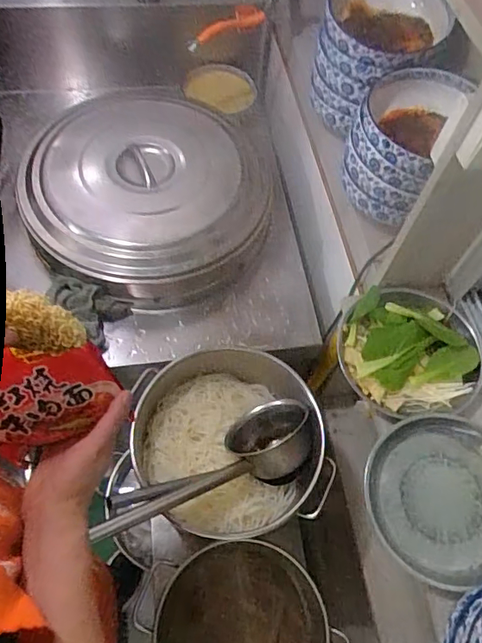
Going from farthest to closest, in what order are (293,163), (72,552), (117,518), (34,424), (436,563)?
(293,163), (117,518), (436,563), (34,424), (72,552)

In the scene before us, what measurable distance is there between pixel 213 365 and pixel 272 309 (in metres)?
0.15

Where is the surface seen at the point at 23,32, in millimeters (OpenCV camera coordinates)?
(-472, -628, 1079)

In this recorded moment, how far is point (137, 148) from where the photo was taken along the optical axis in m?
0.92

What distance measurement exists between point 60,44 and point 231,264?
0.64 m

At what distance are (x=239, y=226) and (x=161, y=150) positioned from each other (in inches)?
8.03

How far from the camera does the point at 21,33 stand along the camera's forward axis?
108.3 centimetres

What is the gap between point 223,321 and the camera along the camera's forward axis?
916 mm

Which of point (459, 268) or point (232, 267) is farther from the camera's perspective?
point (232, 267)

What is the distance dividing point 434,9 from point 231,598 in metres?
1.00

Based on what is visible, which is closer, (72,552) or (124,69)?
(72,552)

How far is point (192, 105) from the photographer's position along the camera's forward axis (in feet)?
3.33

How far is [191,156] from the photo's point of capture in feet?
3.08

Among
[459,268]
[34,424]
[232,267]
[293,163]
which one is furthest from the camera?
[293,163]

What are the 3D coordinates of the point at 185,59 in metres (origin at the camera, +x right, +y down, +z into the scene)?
(-0.127, -0.600, 1.135)

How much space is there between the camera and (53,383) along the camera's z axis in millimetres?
455

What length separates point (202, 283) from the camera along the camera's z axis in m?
0.88

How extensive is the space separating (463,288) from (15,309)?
0.65 metres

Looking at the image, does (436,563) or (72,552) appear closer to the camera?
(72,552)

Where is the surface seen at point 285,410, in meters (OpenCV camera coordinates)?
(0.080, 0.158, 0.888)

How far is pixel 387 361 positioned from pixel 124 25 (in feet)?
3.06

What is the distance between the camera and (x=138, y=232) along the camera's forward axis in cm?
86.9

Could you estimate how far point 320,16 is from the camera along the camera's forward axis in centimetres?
105.5
